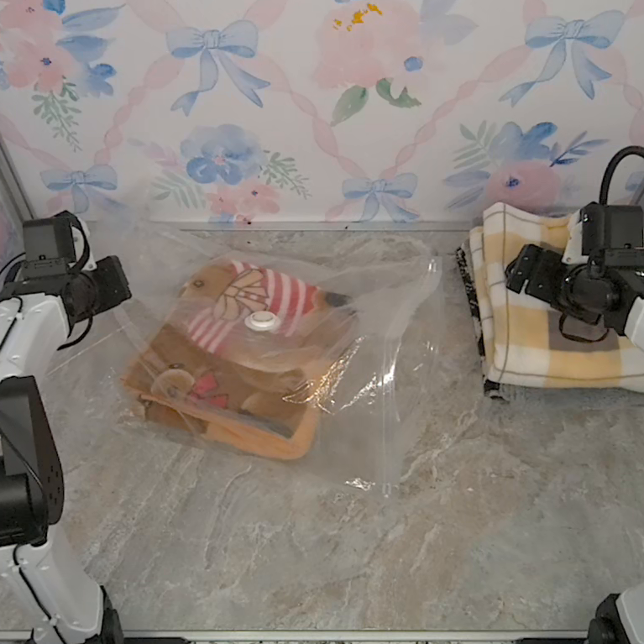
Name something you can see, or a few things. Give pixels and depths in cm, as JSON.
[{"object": "clear plastic vacuum bag", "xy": [302, 354], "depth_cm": 84.9}, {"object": "white round bag valve", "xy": [254, 321], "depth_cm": 92.5}]
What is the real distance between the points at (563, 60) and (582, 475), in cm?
64.8
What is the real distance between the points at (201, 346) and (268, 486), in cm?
23.7
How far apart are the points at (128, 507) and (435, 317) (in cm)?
59.3
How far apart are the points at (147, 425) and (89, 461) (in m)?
0.100
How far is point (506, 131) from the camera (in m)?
1.112
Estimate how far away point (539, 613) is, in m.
0.807
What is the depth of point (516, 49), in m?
0.993
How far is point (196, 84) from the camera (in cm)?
104.2
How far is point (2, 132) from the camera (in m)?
1.096
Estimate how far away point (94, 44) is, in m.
0.984
